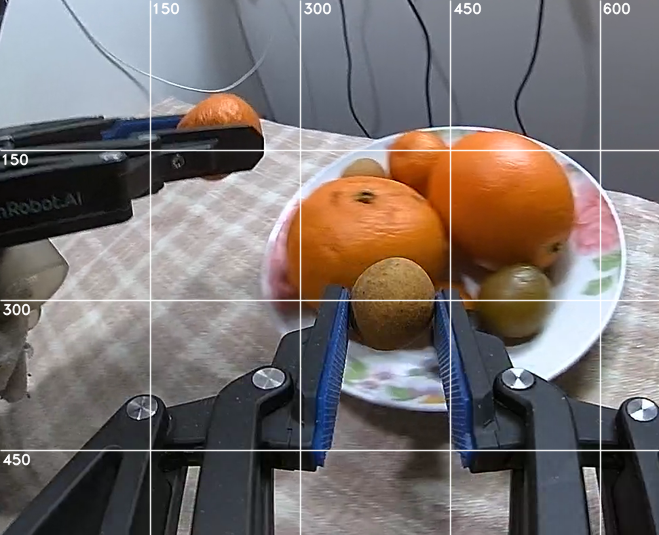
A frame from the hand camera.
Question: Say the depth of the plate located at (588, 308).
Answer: about 15.1 cm

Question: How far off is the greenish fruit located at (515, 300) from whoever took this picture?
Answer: about 15.5 cm

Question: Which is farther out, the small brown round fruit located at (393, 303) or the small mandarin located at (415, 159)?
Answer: the small mandarin

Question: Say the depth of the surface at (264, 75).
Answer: about 60.7 cm

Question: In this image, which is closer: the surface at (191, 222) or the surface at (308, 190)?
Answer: the surface at (308, 190)

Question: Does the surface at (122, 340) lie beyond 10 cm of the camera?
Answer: yep

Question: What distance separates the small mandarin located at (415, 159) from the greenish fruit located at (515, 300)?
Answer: about 9.8 cm

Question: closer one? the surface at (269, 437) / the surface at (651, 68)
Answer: the surface at (269, 437)

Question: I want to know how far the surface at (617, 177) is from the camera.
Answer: about 37.1 cm

